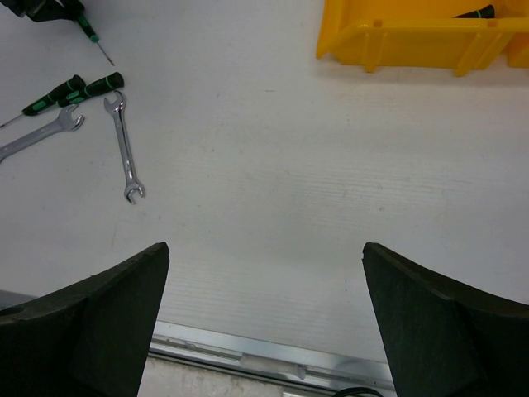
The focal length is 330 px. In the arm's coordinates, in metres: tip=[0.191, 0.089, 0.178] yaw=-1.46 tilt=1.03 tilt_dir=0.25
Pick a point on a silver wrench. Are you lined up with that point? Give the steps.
Silver wrench: pixel (114, 107)
Spot straight below the gripper: (309, 254)
Gap right in the picture ~ -0.239 m
Gap up in the picture ~ 0.185 m
Picture right, in the arm's axes = (cos(yaw), sin(yaw)) = (cos(-1.46), sin(-1.46)) = (0.111, -0.994)
Picture up, in the arm's axes = (-sin(yaw), cos(yaw)) = (0.994, 0.111)
Move = gap right * picture right + gap up * picture up = -0.239 * (0.111, -0.994) + 0.185 * (0.994, 0.111) = (0.157, 0.258) m
New position = tip + move = (0.191, 0.089) + (0.157, 0.258) = (0.348, 0.347) m
Length of the move = sqrt(0.157**2 + 0.258**2) = 0.302 m
Lined up (within 0.02 m)? 0.302 >= 0.02, so no
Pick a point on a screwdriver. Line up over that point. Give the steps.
Screwdriver: pixel (114, 82)
Spot straight below the gripper: (309, 254)
Gap right in the picture ~ -0.233 m
Gap up in the picture ~ 0.213 m
Picture right, in the arm's axes = (cos(yaw), sin(yaw)) = (cos(-1.46), sin(-1.46)) = (0.111, -0.994)
Picture up, in the arm's axes = (-sin(yaw), cos(yaw)) = (0.994, 0.111)
Move = gap right * picture right + gap up * picture up = -0.233 * (0.111, -0.994) + 0.213 * (0.994, 0.111) = (0.186, 0.255) m
New position = tip + move = (0.191, 0.089) + (0.186, 0.255) = (0.377, 0.344) m
Length of the move = sqrt(0.186**2 + 0.255**2) = 0.316 m
Lined up already (within 0.02 m)? 0.316 >= 0.02, so no
